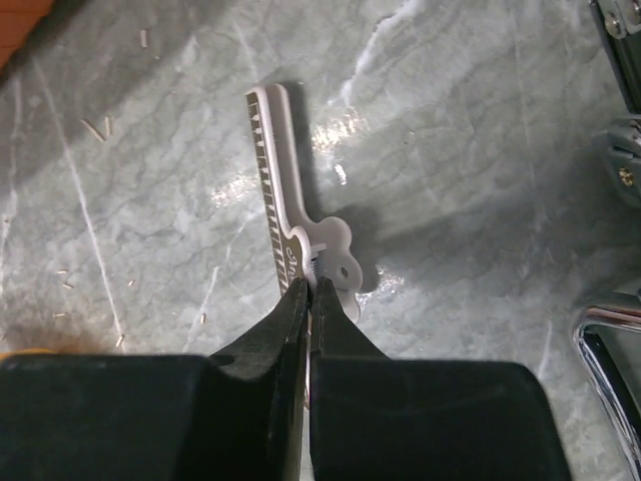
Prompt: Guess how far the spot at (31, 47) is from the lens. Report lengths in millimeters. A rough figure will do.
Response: Approximately 198 millimeters.

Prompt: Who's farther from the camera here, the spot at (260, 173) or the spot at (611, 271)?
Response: That would be the spot at (260, 173).

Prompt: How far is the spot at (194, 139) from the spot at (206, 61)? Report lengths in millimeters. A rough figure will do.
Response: They're about 34 millimeters apart.

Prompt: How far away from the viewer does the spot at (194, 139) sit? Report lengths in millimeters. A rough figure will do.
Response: The spot at (194, 139) sits about 181 millimeters away.

